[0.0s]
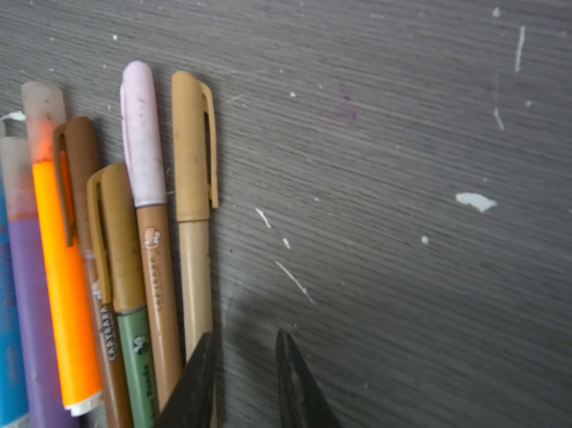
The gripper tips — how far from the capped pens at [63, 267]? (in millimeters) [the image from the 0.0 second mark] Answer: 80 mm.
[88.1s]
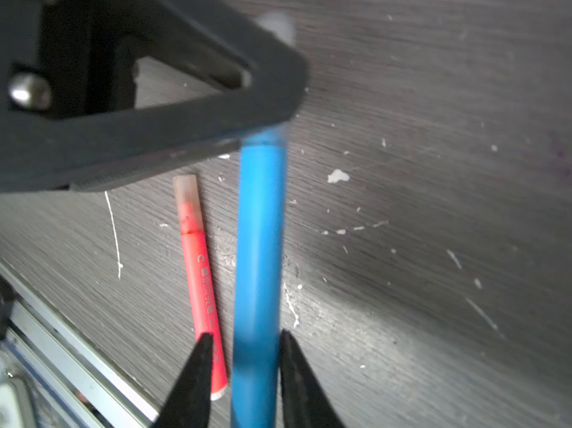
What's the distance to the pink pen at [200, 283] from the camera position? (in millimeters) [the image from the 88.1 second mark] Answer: 166 mm.
